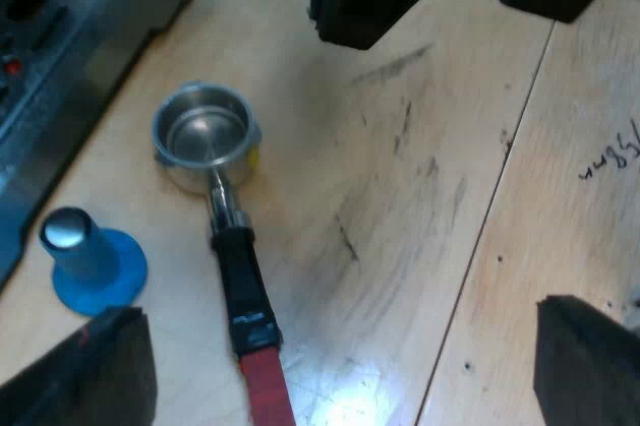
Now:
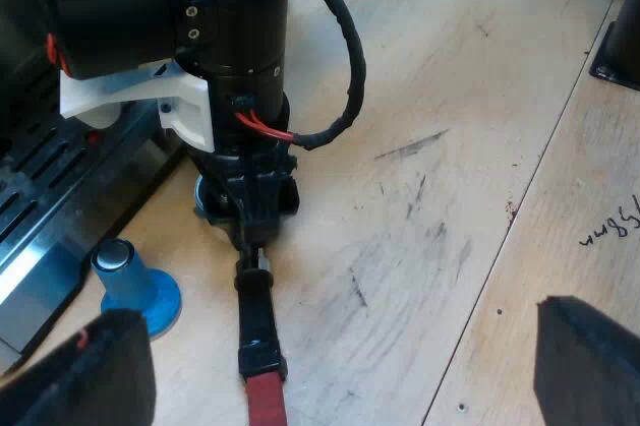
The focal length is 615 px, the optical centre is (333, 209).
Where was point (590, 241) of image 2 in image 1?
[590, 174]
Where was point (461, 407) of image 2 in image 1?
[467, 366]
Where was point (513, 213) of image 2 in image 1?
[508, 143]
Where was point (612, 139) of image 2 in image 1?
[607, 54]
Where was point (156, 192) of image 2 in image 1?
[96, 130]
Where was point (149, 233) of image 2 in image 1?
[97, 184]
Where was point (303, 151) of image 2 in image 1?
[268, 73]
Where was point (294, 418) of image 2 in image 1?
[291, 392]
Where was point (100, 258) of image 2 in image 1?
[50, 234]
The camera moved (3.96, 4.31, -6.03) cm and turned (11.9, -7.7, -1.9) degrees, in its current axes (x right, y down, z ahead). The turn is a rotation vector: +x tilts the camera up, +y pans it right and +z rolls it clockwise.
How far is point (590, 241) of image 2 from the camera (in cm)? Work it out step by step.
In image 1: (590, 174)
Lens distortion: small
With the camera's turn undone = (590, 174) rotated by (-11.9, 7.7, 1.9) degrees = (696, 315)
Disparity in x = 696 - 590 = 106 px
Pixels from centre = 696 - 333 = 363 px
Depth = (focal length · move right - pixels from centre · move ahead) / disparity = (615 · 3.96 - 363 · (-6.03)) / 106 = (2435.4 - (-2188.89)) / 106 = 4624.29 / 106 = 43.6 cm
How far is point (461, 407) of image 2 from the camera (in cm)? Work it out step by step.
In image 1: (467, 366)
Lens distortion: small
With the camera's turn undone = (467, 366) rotated by (-11.9, 7.7, 1.9) degrees = (564, 529)
Disparity in y = 529 - 407 = 122 px
Pixels from centre = 529 - 209 = 320 px
Depth = (focal length · move down - pixels from centre · move ahead) / disparity = (615 · 4.31 - 320 · (-6.03)) / 122 = (2650.65 - (-1929.6)) / 122 = 4580.25 / 122 = 37.5 cm
